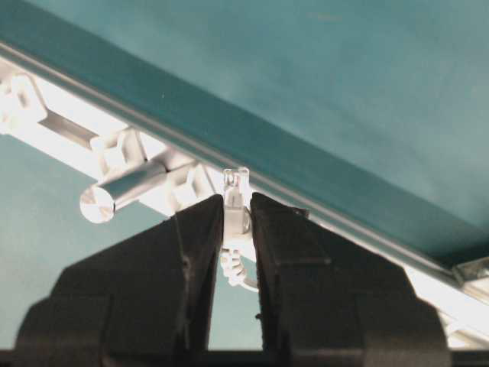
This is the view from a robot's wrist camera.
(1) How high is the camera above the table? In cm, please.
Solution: 22.2
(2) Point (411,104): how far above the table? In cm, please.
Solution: 0.0
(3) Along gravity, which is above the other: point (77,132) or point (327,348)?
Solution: point (327,348)
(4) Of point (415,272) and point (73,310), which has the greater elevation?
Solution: point (73,310)
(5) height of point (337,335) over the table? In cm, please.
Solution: 16.5
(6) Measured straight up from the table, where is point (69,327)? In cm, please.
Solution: 17.2
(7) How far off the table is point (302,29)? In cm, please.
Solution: 0.0
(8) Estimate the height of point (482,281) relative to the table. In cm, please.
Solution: 2.7
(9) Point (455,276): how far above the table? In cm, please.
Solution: 1.5
